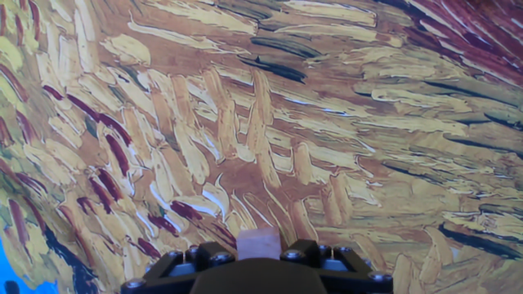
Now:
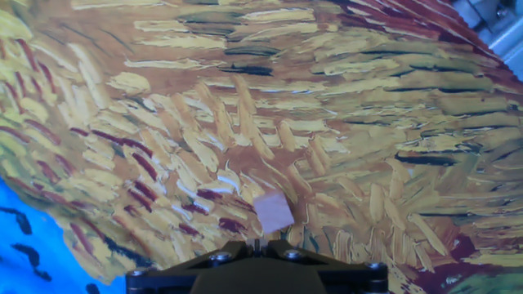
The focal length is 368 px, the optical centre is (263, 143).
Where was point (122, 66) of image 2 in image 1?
[125, 27]
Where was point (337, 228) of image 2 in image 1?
out of view
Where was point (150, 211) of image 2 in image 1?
[108, 212]
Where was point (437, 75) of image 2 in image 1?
[518, 135]
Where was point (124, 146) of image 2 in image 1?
[100, 124]
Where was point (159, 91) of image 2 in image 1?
[160, 68]
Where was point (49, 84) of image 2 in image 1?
[34, 28]
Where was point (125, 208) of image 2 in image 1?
[78, 200]
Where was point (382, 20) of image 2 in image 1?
[460, 47]
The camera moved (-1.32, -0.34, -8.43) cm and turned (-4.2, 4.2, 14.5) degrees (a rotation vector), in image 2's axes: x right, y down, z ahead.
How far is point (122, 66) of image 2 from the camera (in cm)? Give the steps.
In image 1: (125, 27)
Lens distortion: small
Without the rotation = (125, 27) rotated by (4.2, -4.2, -14.5) degrees = (60, 37)
Shift in x = 60 - 122 = -62 px
Pixels from centre = 60 - 263 = -203 px
Depth = (focal length * move right - pixels from centre * move ahead) / shift = (368 * (-1.32) - (-203) * (-8.43)) / (-62) = (-485.76 - 1711.29) / (-62) = -2197.05 / (-62) = 35.4 cm
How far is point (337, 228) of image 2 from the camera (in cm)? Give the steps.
In image 1: out of view, so can't triangulate
Depth by eye ≈ 37.5 cm
